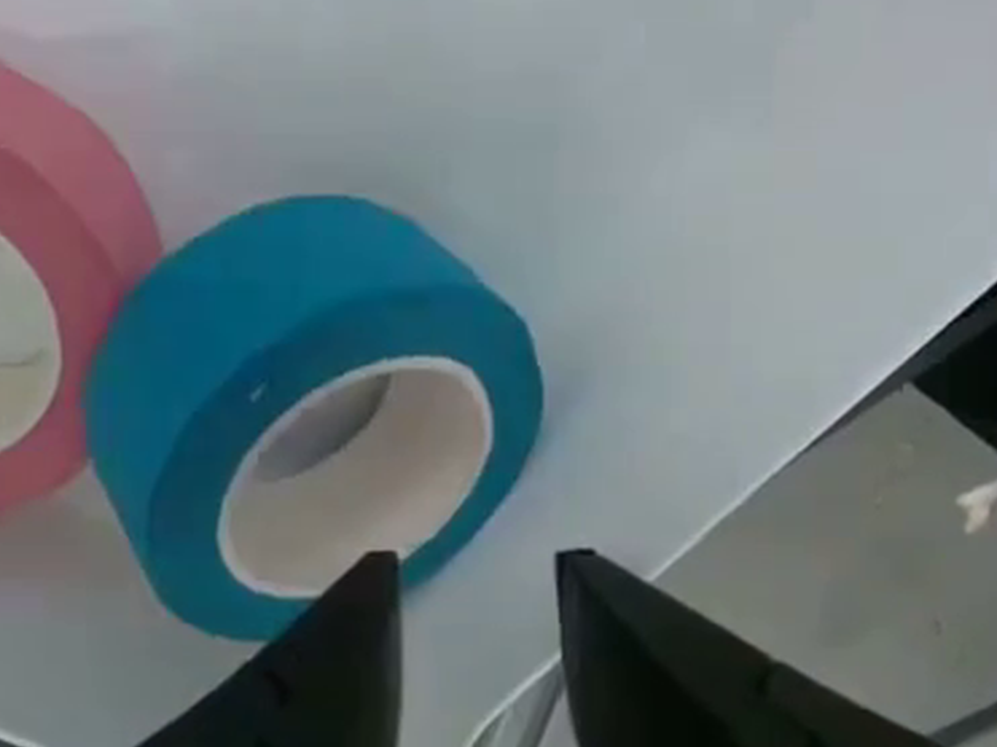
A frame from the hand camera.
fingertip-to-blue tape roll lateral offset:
left 2 cm
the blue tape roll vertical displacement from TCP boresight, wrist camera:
up 3 cm
